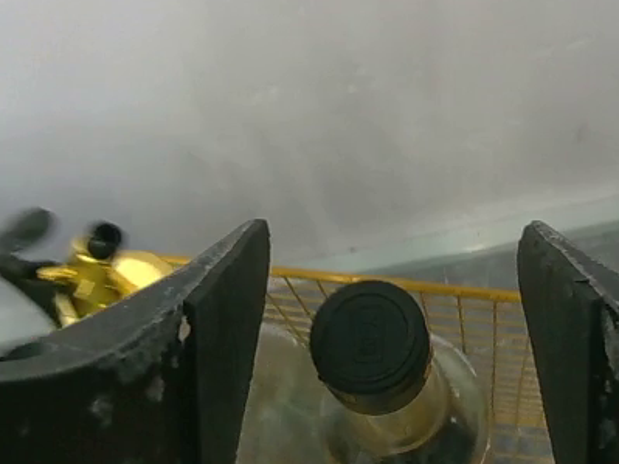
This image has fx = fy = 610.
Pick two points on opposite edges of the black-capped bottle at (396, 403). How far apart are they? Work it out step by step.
Actual span: about 5.9 cm
Edges: (321, 413), (484, 393)
Span in the image = sqrt((484 - 321)^2 + (413 - 393)^2) = 164 px
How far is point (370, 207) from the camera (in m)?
0.472
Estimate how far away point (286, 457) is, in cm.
22.4
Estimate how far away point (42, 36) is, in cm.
30.4
